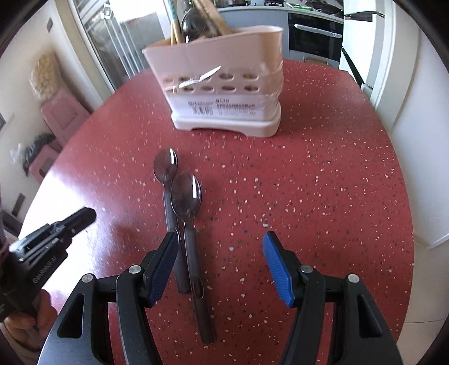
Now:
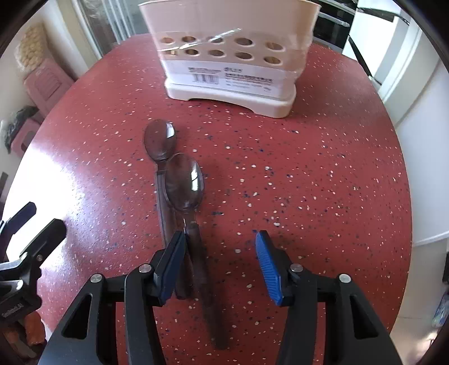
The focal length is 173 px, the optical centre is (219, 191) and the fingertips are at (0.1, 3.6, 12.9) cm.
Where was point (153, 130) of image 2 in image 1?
[162, 156]
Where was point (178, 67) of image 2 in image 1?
[180, 102]
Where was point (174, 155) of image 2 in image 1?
[179, 175]
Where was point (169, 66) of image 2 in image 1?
[173, 102]
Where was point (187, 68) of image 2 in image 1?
[186, 103]
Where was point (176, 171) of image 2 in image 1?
[179, 187]
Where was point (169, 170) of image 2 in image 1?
[174, 186]
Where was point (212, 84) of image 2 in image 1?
[208, 115]
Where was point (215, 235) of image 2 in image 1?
[212, 236]
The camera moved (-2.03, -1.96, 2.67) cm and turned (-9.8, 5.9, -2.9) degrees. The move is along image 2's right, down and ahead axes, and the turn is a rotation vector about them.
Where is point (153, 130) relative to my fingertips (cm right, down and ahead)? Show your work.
Same point in image 1: (162, 156)
Lens distortion: too large to triangulate
Depth by eye ≈ 15.7 cm
Right of the camera ≈ -6.7 cm
Down from the camera ≈ -6.2 cm
Offset = (right, down, depth) - fingertips = (-6.7, -6.2, 15.7) - (0.1, 3.6, 12.9) = (-6.8, -9.8, 2.8) cm
Between the fingers? no
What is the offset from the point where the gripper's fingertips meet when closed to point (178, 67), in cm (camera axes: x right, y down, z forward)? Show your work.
Same point in image 1: (180, 102)
Lens distortion: too large to triangulate
Depth by eye ≈ 13.9 cm
Right of the camera ≈ -4.2 cm
Down from the camera ≈ -12.7 cm
Offset = (right, down, depth) - fingertips = (-4.2, -12.7, 13.9) - (0.1, 3.6, 12.9) = (-4.3, -16.3, 1.0) cm
Between the fingers? no
